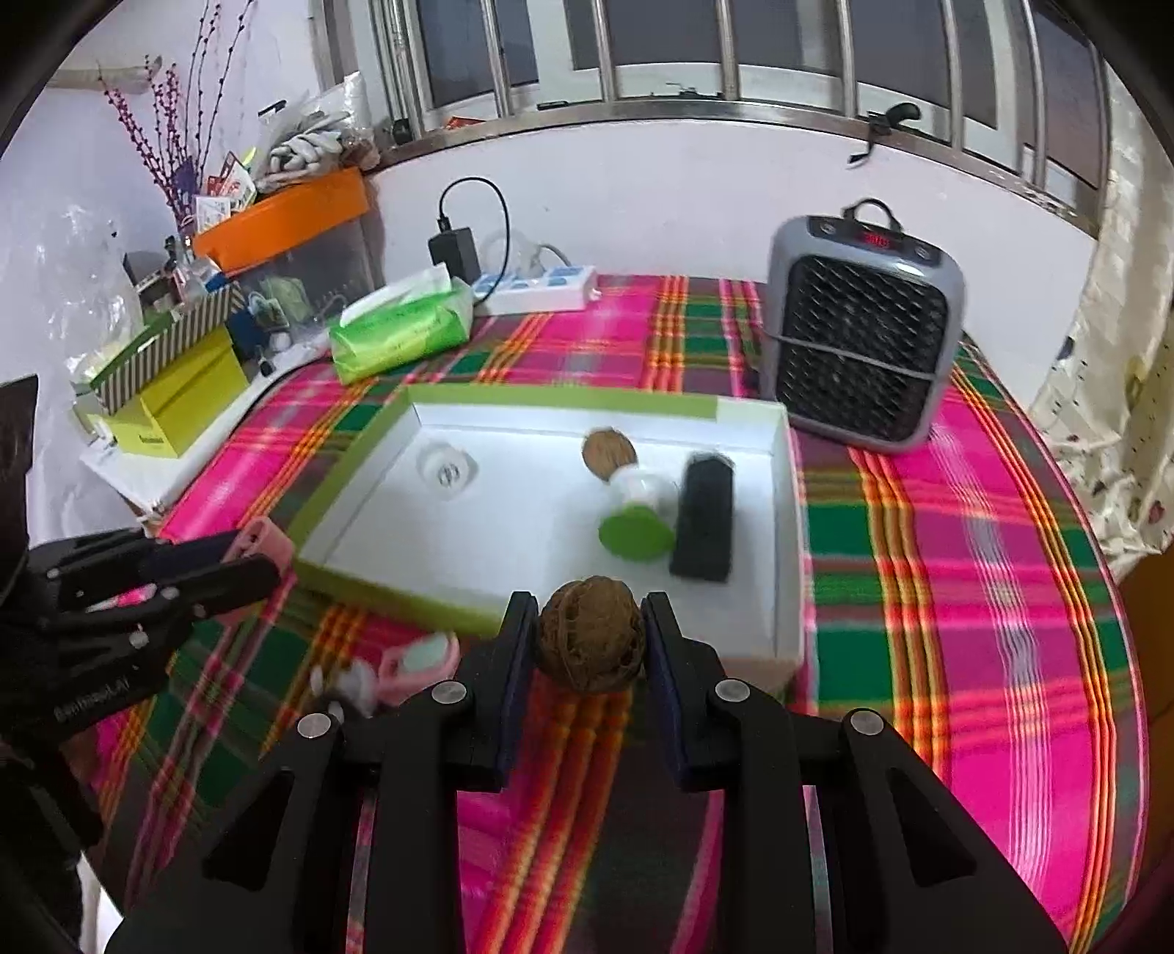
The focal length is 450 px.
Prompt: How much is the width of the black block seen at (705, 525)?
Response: about 2.5 cm

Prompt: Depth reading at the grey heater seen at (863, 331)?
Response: about 19.4 cm

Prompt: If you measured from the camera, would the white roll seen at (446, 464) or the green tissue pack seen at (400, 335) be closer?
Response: the white roll

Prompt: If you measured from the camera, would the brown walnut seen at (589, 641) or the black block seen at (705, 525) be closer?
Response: the brown walnut

